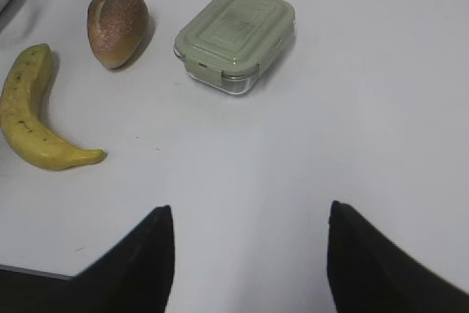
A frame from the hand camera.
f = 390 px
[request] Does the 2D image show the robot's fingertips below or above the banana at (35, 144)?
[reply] Below
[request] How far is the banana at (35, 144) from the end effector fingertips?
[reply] Approx. 330 mm
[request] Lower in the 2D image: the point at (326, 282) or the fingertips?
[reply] The point at (326, 282)
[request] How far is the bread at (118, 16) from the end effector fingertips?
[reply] Approx. 409 mm
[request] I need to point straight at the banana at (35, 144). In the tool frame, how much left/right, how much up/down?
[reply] 202 mm left; 76 mm down
